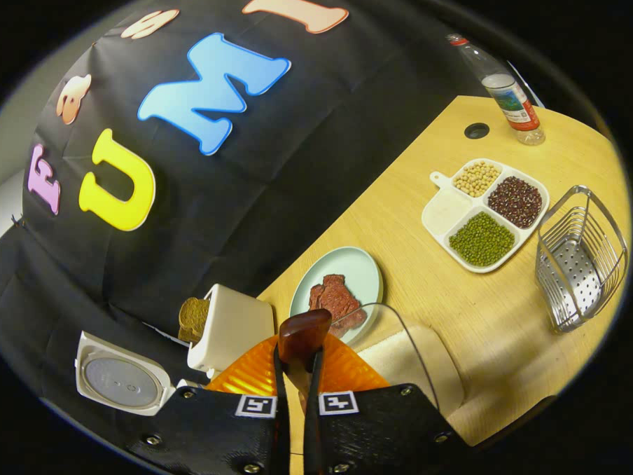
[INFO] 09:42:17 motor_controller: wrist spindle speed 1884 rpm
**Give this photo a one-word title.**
Kitchenware

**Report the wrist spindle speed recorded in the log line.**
1884 rpm

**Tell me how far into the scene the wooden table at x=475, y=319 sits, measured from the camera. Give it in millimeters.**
179 mm

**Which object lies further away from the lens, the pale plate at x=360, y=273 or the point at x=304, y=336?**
the pale plate

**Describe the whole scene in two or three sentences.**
A gripper holds a dark brown object above a light wooden table set with food and kitchen items. On the table are a plate with a reddish-brown piece of food, a white divided dish of beans, a metal wire basket, a bottle and a white toaster with bread. Colourful letters decorate a black cloth behind the table.

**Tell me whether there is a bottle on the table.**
Yes, a clear bottle with a red cap stands on the table.

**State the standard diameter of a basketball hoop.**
18 inches (about 46 cm)

